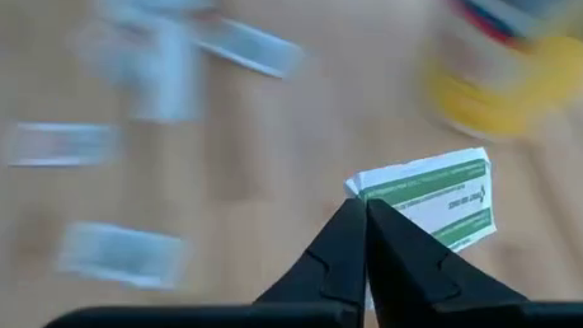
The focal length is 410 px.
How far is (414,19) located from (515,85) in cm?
13.0

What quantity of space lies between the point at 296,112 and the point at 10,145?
20.3 centimetres

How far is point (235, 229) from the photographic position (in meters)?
0.27

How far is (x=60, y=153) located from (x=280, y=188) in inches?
6.17

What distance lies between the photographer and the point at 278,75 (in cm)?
30.3

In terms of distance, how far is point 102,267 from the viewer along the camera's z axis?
27.3 centimetres

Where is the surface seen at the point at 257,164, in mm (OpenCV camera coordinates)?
(-22, 0, 283)

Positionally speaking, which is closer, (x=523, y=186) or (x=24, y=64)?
(x=523, y=186)

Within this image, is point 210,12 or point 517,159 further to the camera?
point 210,12

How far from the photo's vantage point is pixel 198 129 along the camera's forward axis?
0.970 ft

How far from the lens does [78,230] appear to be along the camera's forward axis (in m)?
0.28

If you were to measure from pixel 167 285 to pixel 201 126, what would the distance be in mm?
107

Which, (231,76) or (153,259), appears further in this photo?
(231,76)

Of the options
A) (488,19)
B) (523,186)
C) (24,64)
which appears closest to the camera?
(488,19)

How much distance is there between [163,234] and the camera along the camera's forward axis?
275 millimetres

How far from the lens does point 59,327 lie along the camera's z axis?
3.8cm

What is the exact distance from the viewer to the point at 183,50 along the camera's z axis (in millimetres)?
317

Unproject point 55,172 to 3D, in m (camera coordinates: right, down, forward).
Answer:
(-0.161, 0.005, 0.297)

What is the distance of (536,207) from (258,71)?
0.21 metres

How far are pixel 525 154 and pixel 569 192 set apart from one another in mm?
37

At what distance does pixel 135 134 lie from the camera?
0.30m

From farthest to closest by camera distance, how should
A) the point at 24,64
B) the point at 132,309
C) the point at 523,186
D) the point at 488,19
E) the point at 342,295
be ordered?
1. the point at 24,64
2. the point at 523,186
3. the point at 488,19
4. the point at 342,295
5. the point at 132,309

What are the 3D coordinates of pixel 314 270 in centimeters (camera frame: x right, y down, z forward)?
(0.4, 1.7, 6.8)
